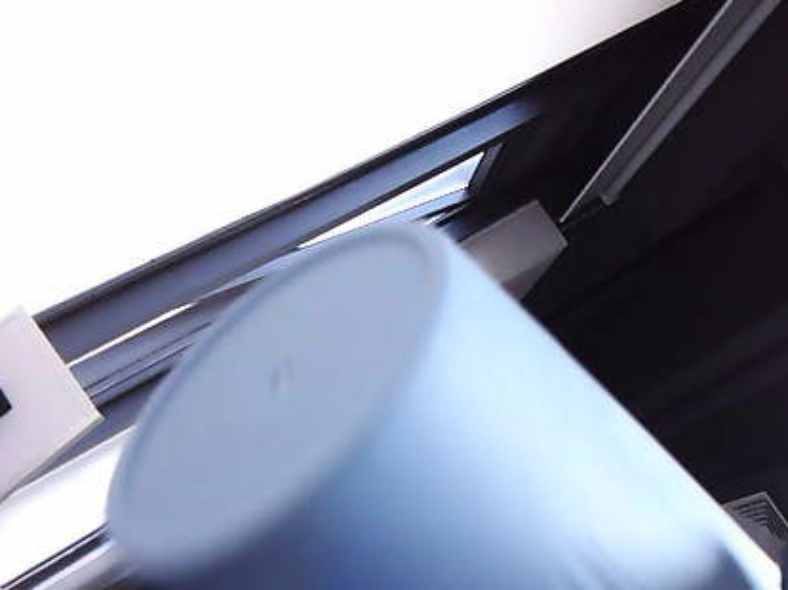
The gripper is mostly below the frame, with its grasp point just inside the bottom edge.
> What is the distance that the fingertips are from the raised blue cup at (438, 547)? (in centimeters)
3.1 centimeters
